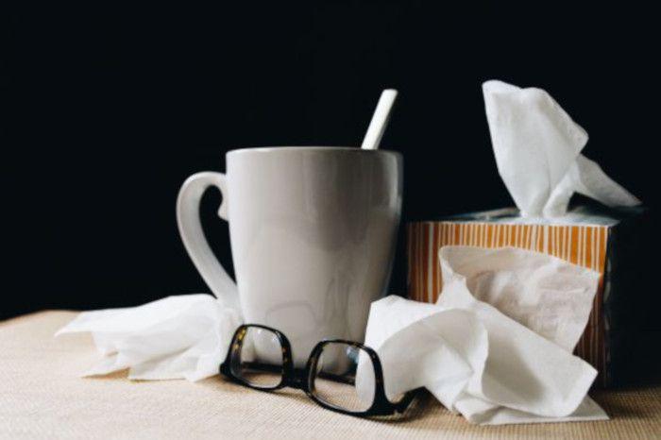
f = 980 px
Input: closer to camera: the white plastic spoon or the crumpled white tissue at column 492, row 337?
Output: the crumpled white tissue
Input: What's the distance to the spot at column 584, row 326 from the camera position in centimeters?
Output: 50 cm
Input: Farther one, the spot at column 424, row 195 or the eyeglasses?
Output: the spot at column 424, row 195
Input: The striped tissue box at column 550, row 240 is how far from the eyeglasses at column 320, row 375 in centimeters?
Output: 15 cm
